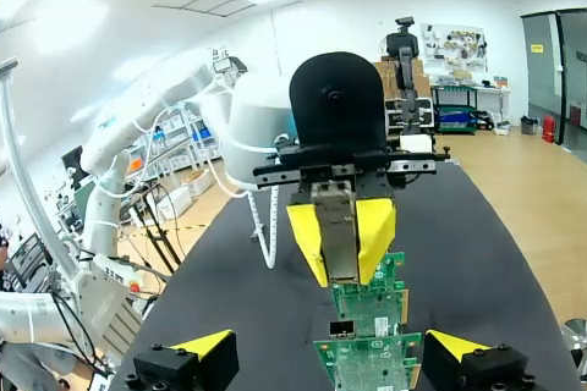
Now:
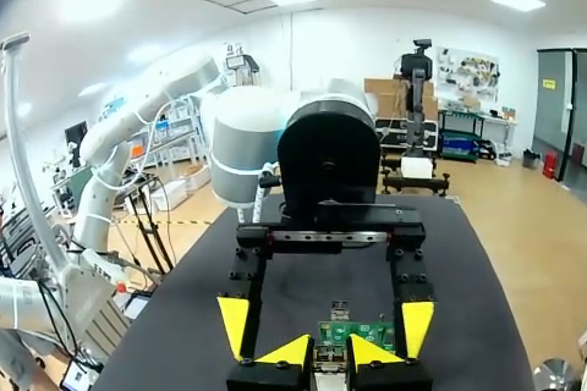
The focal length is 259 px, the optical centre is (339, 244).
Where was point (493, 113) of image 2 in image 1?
[485, 83]
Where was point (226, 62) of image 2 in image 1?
[214, 66]
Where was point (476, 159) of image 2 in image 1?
[474, 131]
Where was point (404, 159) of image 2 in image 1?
[402, 138]
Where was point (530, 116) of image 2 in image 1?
[522, 83]
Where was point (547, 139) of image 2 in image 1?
[542, 104]
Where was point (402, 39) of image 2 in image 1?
[385, 21]
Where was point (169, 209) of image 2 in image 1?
[176, 217]
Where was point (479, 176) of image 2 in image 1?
[480, 147]
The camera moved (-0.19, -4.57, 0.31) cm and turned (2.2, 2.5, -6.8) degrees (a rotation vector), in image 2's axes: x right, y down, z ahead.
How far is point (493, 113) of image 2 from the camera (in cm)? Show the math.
Match in image 1: (485, 83)
Lens distortion: too large to triangulate
Estimated depth ~ 313.9 cm
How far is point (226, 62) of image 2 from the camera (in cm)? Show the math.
Match in image 1: (214, 66)
Lens distortion: too large to triangulate
Estimated depth ~ 291.3 cm
